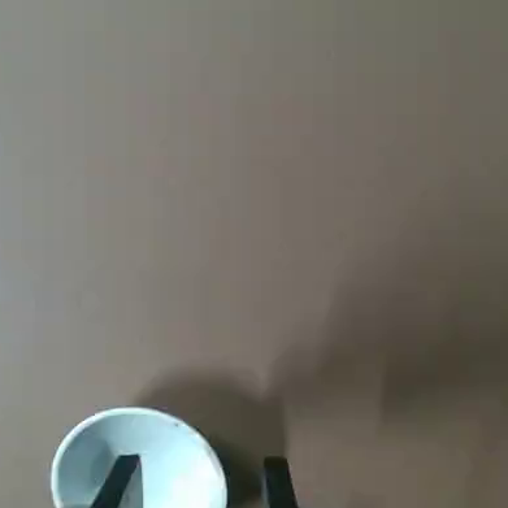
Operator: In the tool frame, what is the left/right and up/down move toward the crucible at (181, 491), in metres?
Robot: left by 0.011m and down by 0.020m
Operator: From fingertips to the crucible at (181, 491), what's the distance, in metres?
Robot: 0.039m
